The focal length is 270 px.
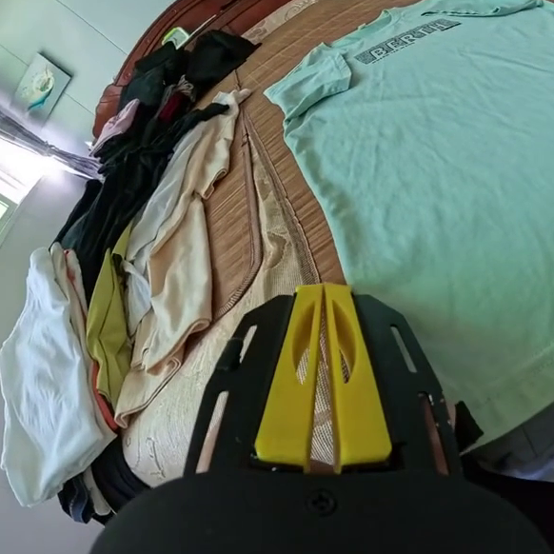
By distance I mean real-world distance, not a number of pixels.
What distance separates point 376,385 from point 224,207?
427 millimetres

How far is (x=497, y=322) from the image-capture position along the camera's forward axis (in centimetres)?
11.4

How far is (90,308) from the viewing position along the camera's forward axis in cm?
43.8

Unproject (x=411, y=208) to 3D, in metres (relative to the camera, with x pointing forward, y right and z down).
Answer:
(0.196, 0.107, -0.057)

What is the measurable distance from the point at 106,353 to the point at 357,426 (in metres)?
0.474

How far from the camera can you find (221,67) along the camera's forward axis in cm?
132.0

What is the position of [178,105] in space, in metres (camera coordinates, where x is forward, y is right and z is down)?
(1.416, -0.629, -1.028)

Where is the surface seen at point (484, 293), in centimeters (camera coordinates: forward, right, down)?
(12.6, 11.9, 0.8)

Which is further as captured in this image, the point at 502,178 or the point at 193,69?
the point at 193,69

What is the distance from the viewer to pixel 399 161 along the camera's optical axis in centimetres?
24.0

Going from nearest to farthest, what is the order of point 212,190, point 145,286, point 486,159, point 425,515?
point 425,515
point 486,159
point 145,286
point 212,190

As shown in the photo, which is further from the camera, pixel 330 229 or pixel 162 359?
pixel 162 359

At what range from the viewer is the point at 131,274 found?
484 mm

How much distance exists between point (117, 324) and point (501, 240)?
0.565 m

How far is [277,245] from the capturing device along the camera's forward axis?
0.301 metres

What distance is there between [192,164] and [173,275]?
0.993ft

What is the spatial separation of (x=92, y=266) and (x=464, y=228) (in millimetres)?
619

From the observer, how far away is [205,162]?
0.607m

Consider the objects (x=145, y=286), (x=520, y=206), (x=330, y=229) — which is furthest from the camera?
(x=145, y=286)

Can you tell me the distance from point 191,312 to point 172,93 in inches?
65.03

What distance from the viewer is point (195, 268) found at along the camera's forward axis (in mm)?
399

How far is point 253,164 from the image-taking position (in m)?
0.463

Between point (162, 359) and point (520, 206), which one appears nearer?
point (520, 206)
